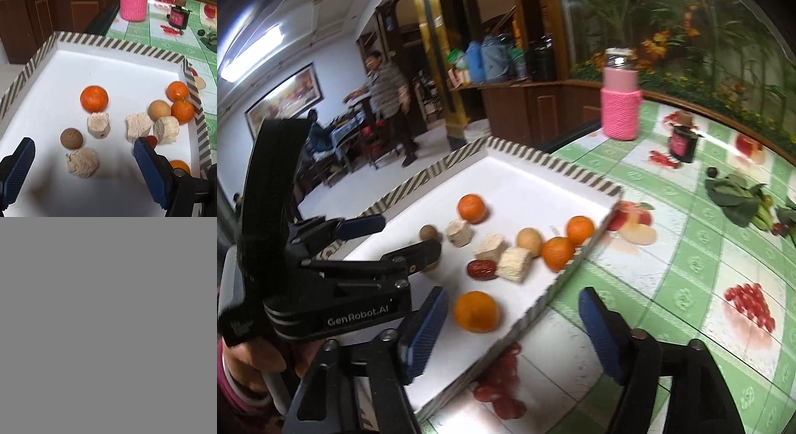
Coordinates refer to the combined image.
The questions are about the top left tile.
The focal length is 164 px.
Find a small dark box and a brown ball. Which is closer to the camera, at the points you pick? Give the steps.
Small dark box: at (178, 17), depth ≈ 35.9 cm
Brown ball: at (71, 138), depth ≈ 15.4 cm
Depths: 15.4 < 35.9
Answer: brown ball
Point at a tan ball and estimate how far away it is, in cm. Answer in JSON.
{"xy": [159, 110], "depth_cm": 17.0}
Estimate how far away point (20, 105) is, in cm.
19.8
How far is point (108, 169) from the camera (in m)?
0.149
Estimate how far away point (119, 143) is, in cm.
16.8
